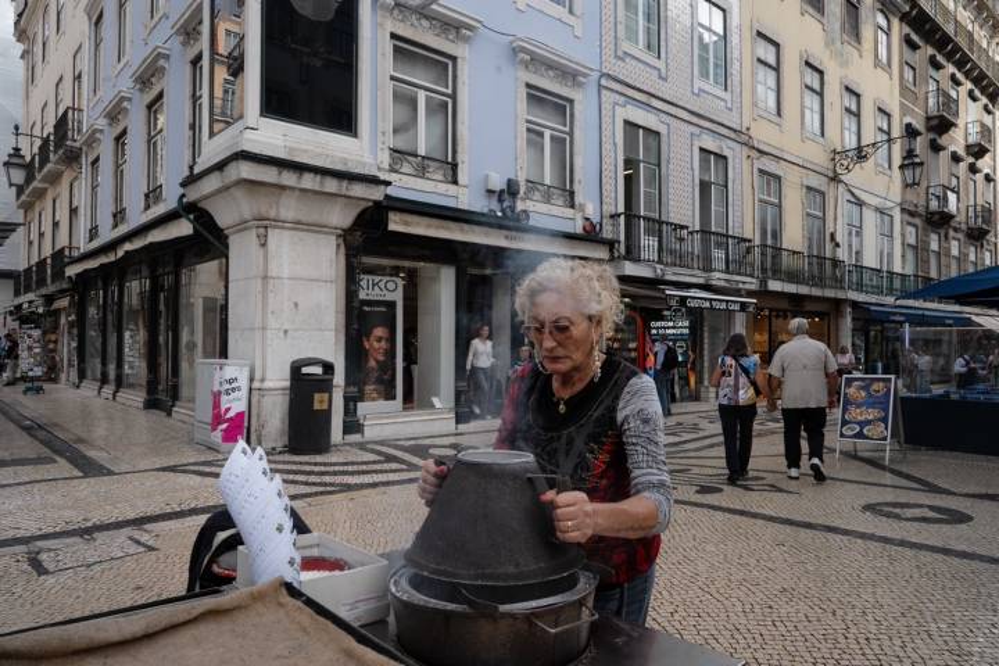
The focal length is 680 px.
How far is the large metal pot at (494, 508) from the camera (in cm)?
128.7
